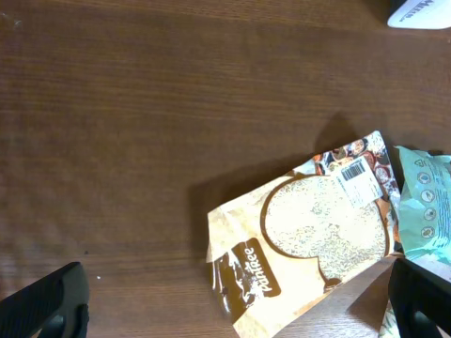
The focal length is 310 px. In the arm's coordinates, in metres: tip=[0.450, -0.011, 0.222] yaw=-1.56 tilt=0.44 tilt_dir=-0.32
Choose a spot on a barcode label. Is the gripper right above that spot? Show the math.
Barcode label: at (355, 169)
Where the gripper would land: (206, 193)
Offset right in the picture ≈ 0.161 m
Offset up in the picture ≈ 0.025 m
Picture right, in the arm's axes = (cos(yaw), sin(yaw)) = (cos(-1.56), sin(-1.56)) = (0.011, -1.000)
Picture up, in the arm's axes = (-sin(yaw), cos(yaw)) = (1.000, 0.011)
Move = offset right × picture right + offset up × picture up = 0.161 × (0.011, -1.000) + 0.025 × (1.000, 0.011) = (0.027, -0.161) m
New position = tip + move = (0.450, -0.011) + (0.027, -0.161) = (0.477, -0.172) m
Distance to move = √(0.027² + (-0.161)²) = 0.163 m
Lined up (within 0.02 m)? 0.163 ≥ 0.02, so no
